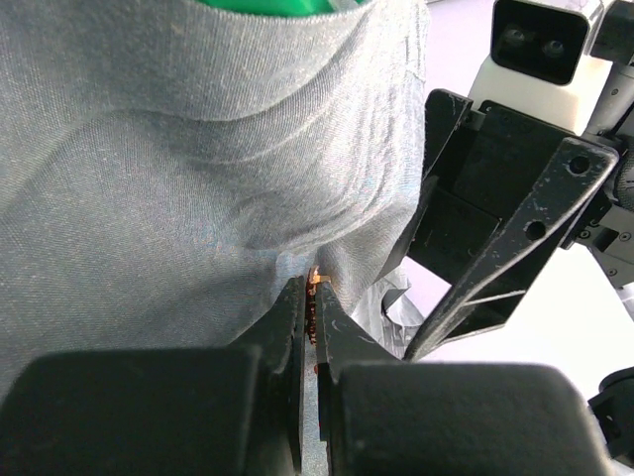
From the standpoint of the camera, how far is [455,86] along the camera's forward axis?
697mm

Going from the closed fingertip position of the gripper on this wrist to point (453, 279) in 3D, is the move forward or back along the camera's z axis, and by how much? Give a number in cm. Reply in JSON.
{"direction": "forward", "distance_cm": 8.2}

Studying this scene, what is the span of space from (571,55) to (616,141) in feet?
0.341

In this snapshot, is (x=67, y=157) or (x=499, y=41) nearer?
(x=67, y=157)

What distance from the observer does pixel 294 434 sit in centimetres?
6.7

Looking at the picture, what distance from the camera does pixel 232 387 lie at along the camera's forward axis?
3.2cm

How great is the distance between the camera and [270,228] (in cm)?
12.7

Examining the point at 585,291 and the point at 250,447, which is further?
the point at 585,291

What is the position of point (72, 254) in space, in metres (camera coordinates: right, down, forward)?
(-0.052, 0.003, 0.081)

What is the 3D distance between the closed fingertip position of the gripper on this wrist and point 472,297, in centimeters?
7.8

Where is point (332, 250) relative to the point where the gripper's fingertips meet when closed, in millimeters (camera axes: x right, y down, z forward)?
(7, -16, 6)

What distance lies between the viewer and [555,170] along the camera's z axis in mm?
172

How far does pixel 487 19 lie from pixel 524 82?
0.588 metres

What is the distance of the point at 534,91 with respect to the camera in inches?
7.54

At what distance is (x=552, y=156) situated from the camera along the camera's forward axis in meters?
0.185

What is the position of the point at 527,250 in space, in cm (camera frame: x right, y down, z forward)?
(9.3, 0.4, 17.0)

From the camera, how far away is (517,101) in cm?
19.7

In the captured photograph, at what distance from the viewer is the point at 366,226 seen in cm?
15.3

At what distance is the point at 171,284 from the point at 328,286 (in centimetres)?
5.2

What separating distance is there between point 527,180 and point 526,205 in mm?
26

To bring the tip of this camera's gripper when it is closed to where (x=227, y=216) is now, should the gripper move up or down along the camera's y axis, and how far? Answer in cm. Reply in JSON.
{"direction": "up", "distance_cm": 2.7}

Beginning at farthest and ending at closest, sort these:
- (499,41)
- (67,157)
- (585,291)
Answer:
(585,291) → (499,41) → (67,157)

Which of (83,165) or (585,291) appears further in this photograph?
(585,291)

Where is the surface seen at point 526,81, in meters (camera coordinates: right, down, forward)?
(0.104, -0.080, 0.191)

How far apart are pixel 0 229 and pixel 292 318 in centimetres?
6.4

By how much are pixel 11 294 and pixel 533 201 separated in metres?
0.187

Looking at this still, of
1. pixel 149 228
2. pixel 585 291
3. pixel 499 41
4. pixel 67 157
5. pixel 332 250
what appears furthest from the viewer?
pixel 585 291
